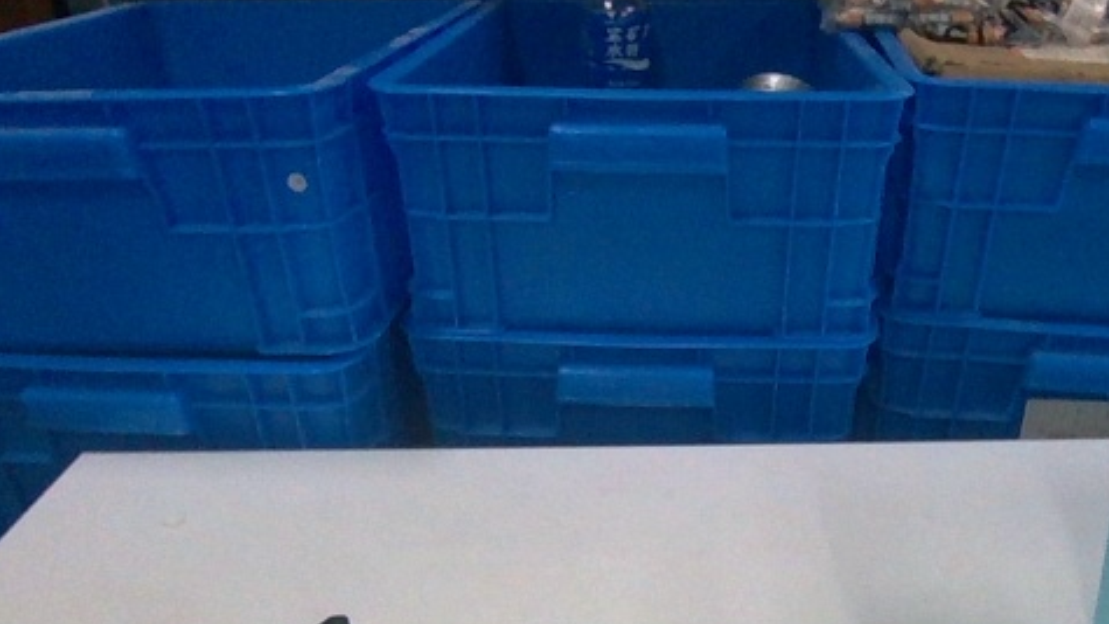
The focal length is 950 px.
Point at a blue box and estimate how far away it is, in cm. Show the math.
Position in the image: (694, 204)
Endpoints: (400, 164), (886, 164)
Span in the image = 886 − 400 = 486 px
True span ≈ 29.0 cm
Distance = focal length × true span ÷ span in the image = 950 × 29.0 ÷ 486 = 56.7 cm
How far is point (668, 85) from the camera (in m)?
0.923
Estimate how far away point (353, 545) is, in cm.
50.9
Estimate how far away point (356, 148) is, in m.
0.550
